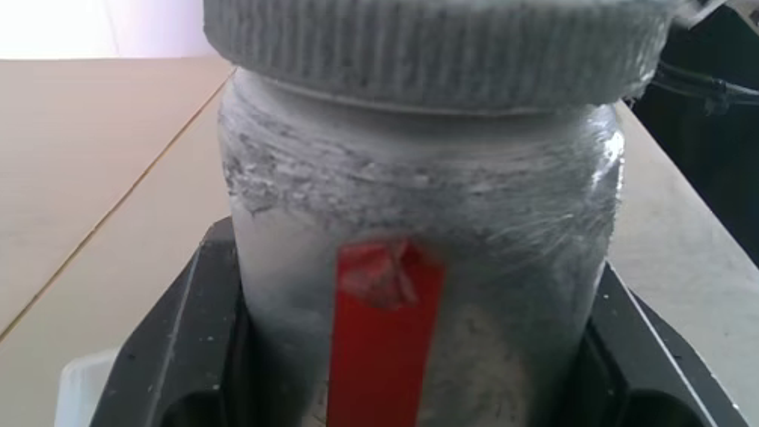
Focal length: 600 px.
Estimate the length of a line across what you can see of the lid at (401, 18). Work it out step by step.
Actual span ≈ 4.4 cm
Edges: (205, 5), (664, 37)
Span in pixels = √((664 - 205)² + (37 - 5)²) = 460 px
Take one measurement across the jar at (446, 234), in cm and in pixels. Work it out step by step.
Actual span ≈ 4.0 cm
Edges: (236, 234), (610, 234)
Span in pixels = 610 - 236 = 374 px
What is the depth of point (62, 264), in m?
0.36
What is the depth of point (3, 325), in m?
0.32
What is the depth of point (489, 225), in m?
0.06
